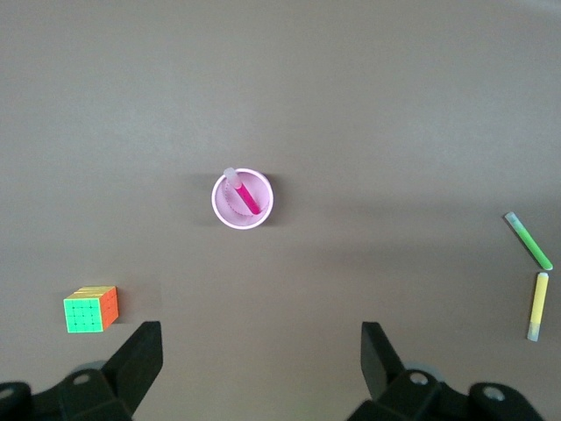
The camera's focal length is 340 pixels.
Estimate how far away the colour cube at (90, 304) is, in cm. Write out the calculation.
Real span ~ 8.0 cm
Edges: (89, 286), (92, 332)
Apparent span = sqrt((92 - 89)**2 + (332 - 286)**2) = 46 px
Depth = focal length * real span / apparent span = 340 * 8.0 / 46 = 59.1 cm
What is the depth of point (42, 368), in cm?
63.7
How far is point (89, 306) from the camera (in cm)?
56.0
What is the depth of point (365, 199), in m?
0.602
